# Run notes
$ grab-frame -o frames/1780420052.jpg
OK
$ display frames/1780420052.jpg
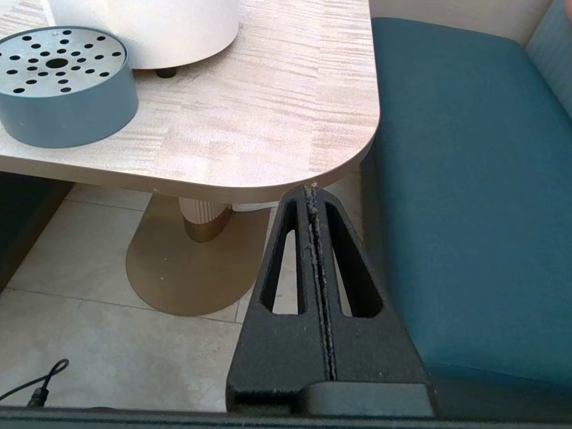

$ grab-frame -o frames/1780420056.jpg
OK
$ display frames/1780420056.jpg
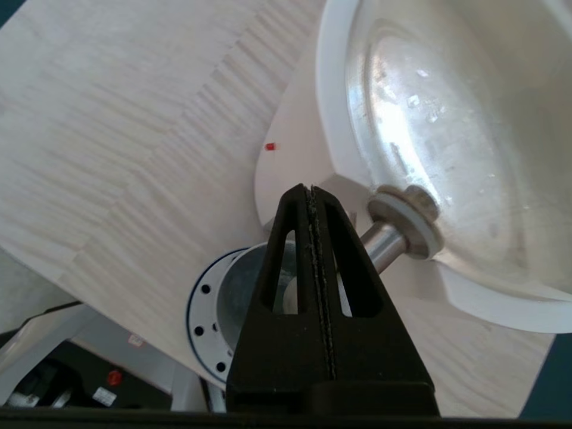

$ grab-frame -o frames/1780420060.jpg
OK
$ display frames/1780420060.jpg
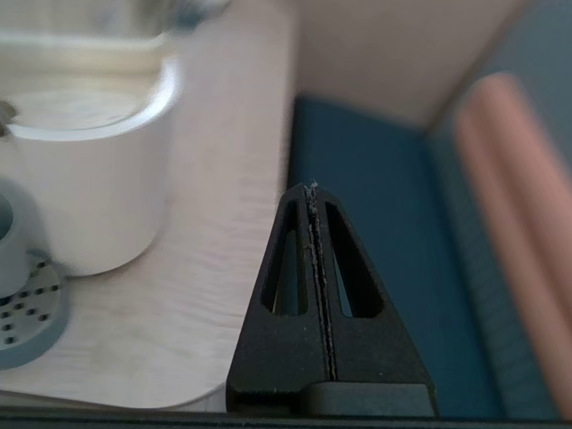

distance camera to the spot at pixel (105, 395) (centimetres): 40.9
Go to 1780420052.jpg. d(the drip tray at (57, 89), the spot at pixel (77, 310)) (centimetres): 87.3
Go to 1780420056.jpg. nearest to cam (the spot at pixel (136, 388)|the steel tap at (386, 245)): steel tap at (386, 245)
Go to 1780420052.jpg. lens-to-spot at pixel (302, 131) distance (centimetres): 37.3
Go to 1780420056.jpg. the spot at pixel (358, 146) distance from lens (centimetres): 15.5
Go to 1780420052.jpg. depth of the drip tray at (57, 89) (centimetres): 30.0
